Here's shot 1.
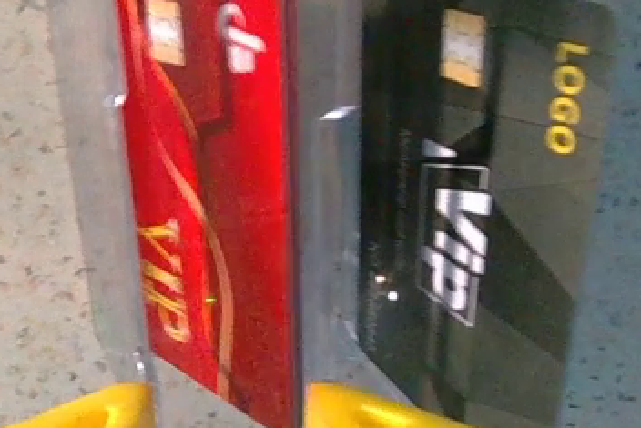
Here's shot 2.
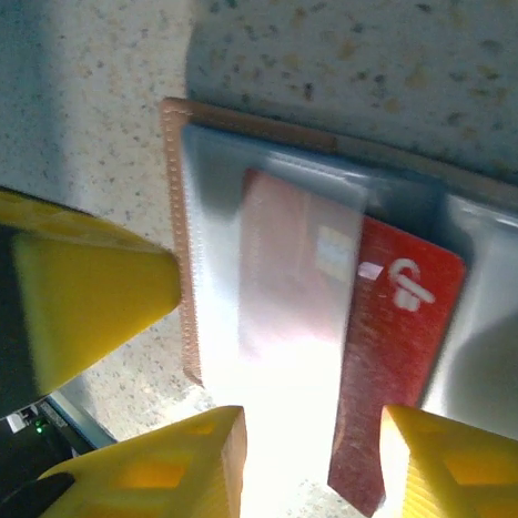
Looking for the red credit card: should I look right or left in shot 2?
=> Right.
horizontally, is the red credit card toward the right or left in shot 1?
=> Left.
